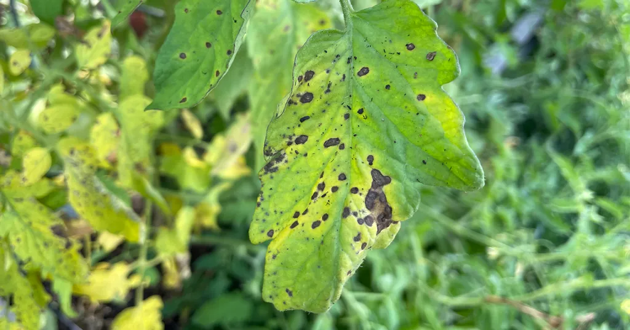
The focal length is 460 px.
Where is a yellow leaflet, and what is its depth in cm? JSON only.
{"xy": [95, 192], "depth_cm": 18.0}
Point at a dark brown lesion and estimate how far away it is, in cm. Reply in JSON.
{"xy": [378, 202], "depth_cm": 12.1}
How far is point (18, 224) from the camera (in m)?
0.16
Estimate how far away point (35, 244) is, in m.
0.17
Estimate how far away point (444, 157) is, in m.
0.12
